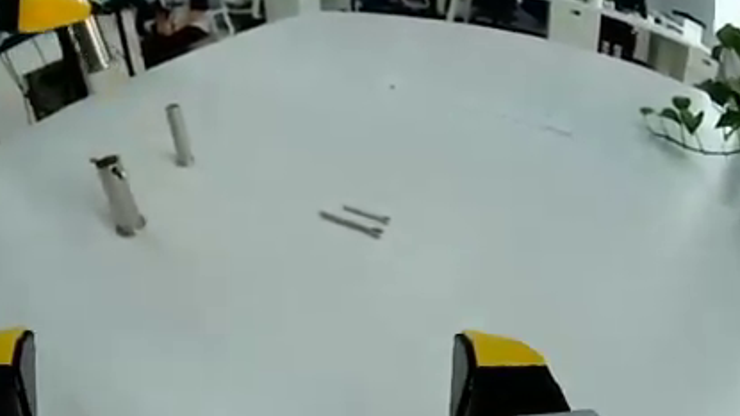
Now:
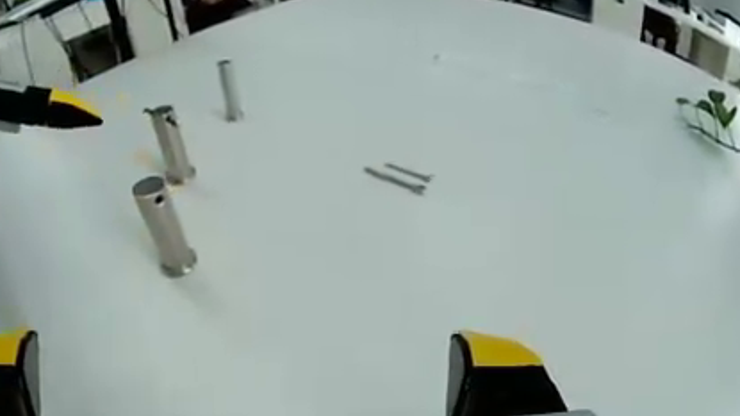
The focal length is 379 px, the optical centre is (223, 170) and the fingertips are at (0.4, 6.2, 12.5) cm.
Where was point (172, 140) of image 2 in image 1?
[119, 192]
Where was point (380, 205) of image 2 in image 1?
[337, 250]
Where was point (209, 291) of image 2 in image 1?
[172, 335]
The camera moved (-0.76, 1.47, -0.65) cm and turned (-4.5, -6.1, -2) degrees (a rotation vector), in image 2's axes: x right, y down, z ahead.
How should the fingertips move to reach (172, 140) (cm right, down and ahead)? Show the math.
In image 1: (119, 192)
Lens distortion: too large to triangulate
Depth ~ 29.6 cm
Right of the camera = (x - centre x) * depth / focal length = (172 - 223) * 29.6 / 379 = -4.0 cm
Down from the camera = (y - centre y) * depth / focal length = (140 - 170) * 29.6 / 379 = -2.3 cm
From the fingertips = (right, down, depth) - fingertips = (-4.0, -2.3, 29.6) - (0.4, 6.2, 12.5) = (-4.4, -8.5, 17.1) cm
Would closing now pinch that exact spot? no
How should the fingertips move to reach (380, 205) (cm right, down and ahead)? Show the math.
In image 1: (337, 250)
Lens distortion: too large to triangulate
Depth ~ 25.0 cm
Right of the camera ~ 11.0 cm
Down from the camera ~ 2.4 cm
From the fingertips = (right, down, depth) - fingertips = (11.0, 2.4, 25.0) - (0.4, 6.2, 12.5) = (10.6, -3.8, 12.5) cm
Would closing now pinch that exact spot? no
